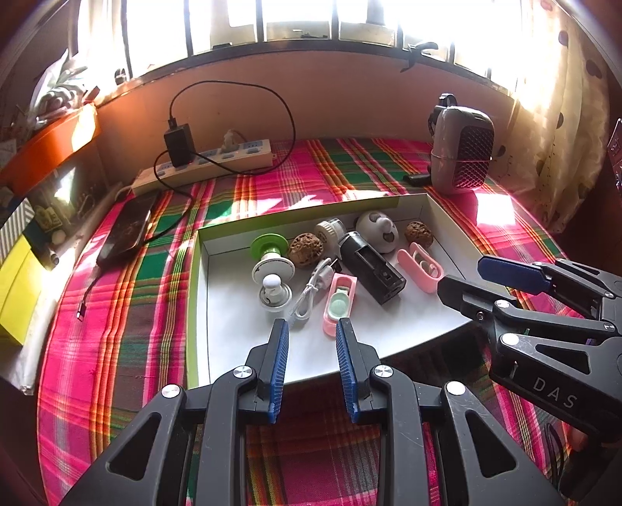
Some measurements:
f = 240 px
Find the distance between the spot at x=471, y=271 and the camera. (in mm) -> Roughly 190 millimeters
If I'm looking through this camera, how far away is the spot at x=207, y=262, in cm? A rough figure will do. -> Roughly 21 centimeters
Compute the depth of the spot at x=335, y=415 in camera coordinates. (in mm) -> Roughly 132 millimeters
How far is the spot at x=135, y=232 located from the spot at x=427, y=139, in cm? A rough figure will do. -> Roughly 61 centimeters
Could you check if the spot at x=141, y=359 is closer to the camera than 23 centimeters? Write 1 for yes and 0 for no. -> 1
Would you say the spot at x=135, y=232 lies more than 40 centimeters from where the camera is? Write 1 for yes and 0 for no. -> 0
